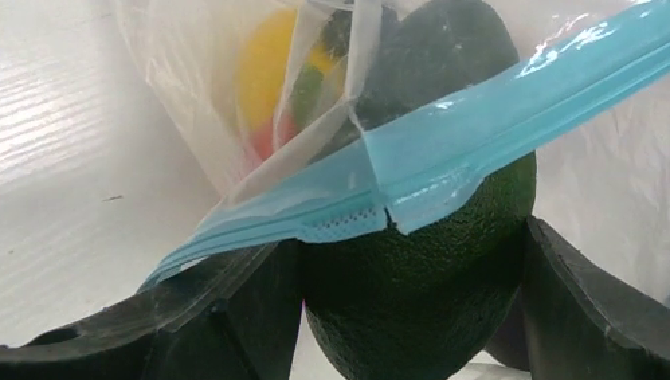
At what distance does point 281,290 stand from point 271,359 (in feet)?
0.044

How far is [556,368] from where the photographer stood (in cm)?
9.5

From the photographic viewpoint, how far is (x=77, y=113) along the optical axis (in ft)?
0.965

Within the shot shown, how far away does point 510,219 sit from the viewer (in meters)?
0.126

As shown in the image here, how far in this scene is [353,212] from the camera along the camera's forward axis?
10.3 cm

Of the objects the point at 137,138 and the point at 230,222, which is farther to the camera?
the point at 137,138

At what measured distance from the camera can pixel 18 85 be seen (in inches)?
11.18

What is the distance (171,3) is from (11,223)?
0.128m

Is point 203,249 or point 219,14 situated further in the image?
point 219,14

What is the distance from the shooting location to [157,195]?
0.310 metres

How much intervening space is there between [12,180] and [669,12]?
27.8 cm

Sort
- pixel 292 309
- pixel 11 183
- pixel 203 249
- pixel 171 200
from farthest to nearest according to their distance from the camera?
pixel 171 200 → pixel 11 183 → pixel 292 309 → pixel 203 249

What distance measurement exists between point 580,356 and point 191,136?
0.870ft

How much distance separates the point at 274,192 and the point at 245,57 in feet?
0.730

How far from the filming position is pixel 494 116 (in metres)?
0.096

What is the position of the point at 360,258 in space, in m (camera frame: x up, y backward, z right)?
(-0.014, -0.123, 0.006)

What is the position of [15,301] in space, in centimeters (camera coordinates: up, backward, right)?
(-4.9, -28.5, -13.9)

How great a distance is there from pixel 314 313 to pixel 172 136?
198mm

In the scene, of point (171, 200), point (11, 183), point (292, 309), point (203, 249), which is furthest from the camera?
point (171, 200)

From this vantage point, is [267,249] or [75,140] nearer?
[267,249]

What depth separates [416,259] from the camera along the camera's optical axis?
0.398 feet

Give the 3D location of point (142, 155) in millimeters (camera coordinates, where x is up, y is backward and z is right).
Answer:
(18, -307, -93)

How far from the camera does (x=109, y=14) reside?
0.982 ft
